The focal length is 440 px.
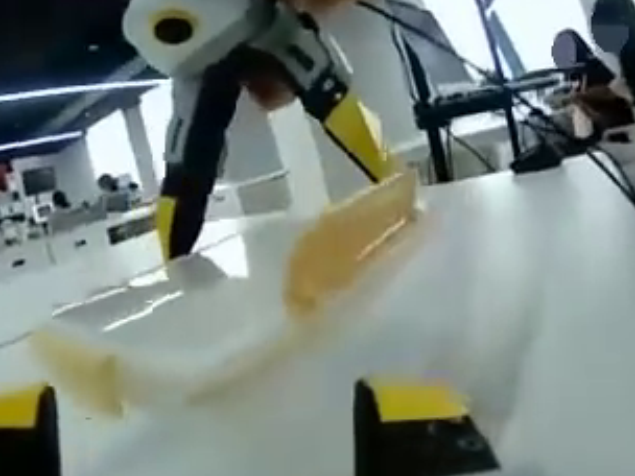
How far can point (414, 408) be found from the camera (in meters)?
0.096

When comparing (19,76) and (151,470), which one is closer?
(151,470)

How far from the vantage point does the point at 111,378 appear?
124 mm

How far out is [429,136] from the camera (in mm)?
1020

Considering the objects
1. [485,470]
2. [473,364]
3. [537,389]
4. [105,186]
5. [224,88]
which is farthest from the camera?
[105,186]

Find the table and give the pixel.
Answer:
[523, 314]

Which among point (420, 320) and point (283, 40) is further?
point (420, 320)

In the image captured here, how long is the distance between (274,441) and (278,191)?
4.417 metres

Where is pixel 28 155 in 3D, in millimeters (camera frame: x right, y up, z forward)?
(-3862, 1069, 4931)

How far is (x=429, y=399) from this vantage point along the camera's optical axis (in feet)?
0.326

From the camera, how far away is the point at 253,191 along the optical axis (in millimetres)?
4365

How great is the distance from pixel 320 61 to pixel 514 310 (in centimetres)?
18.1

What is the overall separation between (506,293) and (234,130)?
4.779m

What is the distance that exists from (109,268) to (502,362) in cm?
76.6

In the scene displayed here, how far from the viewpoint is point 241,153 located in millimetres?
4807

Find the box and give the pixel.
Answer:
(186, 322)

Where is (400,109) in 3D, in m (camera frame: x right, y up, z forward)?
(1.051, 1.501, 5.141)

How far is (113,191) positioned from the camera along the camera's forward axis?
4876 mm

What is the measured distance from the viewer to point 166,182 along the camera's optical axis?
268 mm
